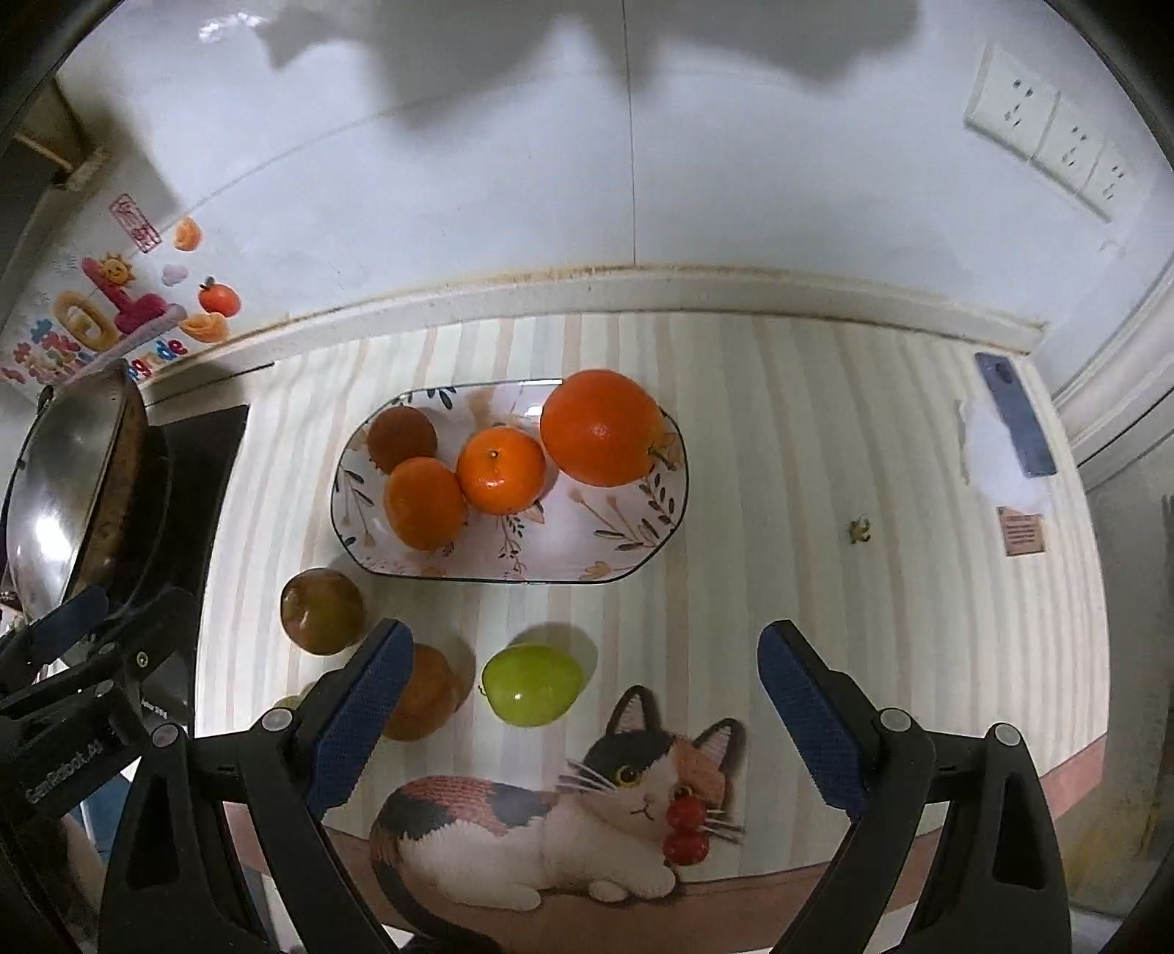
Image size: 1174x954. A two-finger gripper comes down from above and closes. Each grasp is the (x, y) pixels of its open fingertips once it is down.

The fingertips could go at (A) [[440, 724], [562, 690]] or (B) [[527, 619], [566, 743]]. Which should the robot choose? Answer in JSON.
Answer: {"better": "B", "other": "finger_hits_object"}

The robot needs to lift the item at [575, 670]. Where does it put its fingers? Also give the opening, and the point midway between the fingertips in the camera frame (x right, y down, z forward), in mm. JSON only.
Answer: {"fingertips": [[529, 629], [549, 738]], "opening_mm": 74, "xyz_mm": [-29, 120, 275]}

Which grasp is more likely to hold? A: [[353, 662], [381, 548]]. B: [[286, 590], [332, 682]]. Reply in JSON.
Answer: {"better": "B", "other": "slips"}

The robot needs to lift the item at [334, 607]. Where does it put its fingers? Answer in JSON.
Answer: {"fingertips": [[318, 669], [339, 558]]}

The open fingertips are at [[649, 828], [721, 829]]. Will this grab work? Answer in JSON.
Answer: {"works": true}

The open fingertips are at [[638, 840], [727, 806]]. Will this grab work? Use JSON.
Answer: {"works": true}

